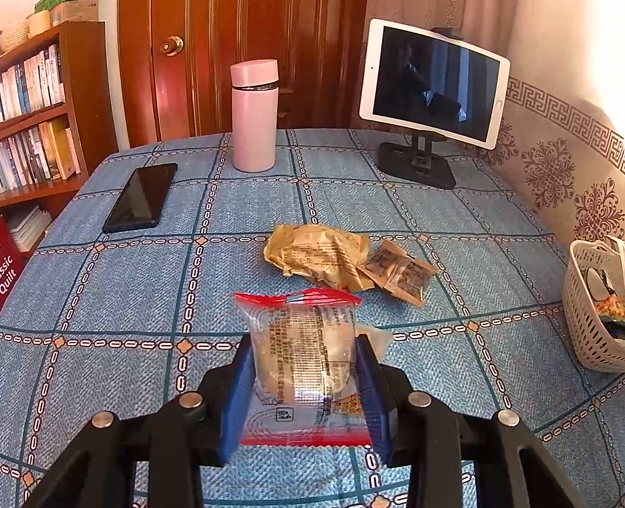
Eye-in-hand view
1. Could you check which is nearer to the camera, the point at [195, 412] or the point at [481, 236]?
The point at [195, 412], it seems.
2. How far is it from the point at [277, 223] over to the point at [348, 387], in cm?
Straight line: 25.0 cm.
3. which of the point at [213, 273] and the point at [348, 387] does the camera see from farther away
The point at [213, 273] is the more distant one.
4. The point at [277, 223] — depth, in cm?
33.4 cm or so.
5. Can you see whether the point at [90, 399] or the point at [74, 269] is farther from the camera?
the point at [74, 269]
